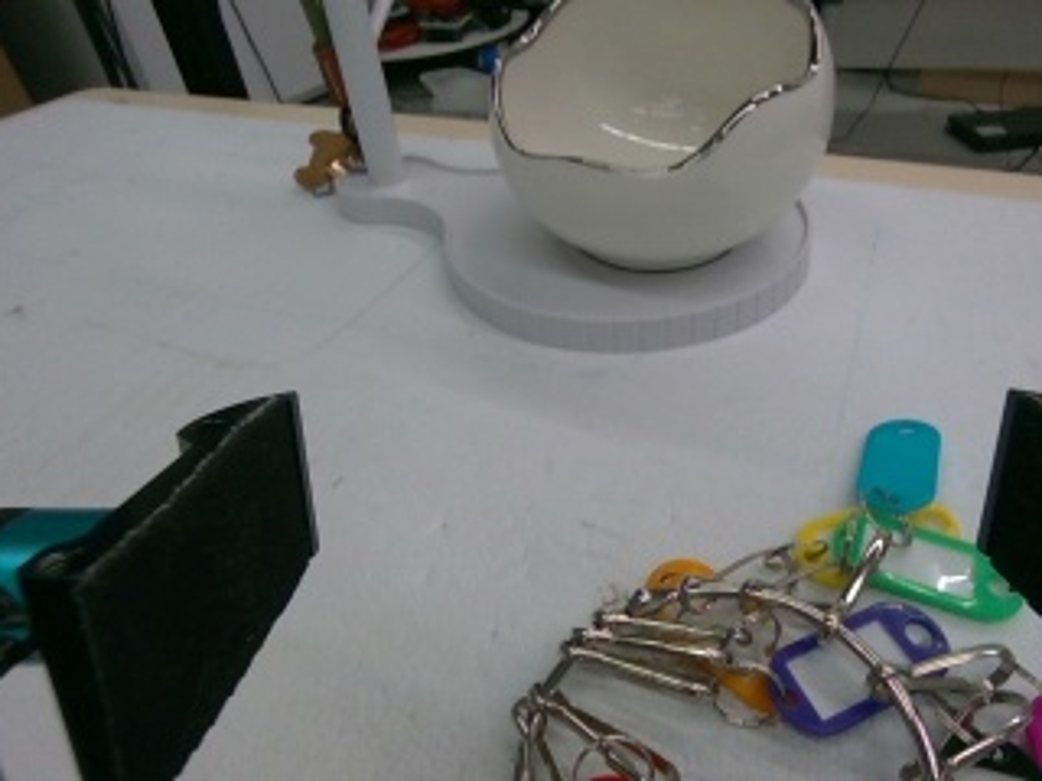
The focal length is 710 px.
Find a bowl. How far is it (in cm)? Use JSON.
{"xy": [662, 112], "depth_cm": 32.2}
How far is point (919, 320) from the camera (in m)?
0.279
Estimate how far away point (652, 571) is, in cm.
20.0
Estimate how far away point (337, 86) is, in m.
0.371
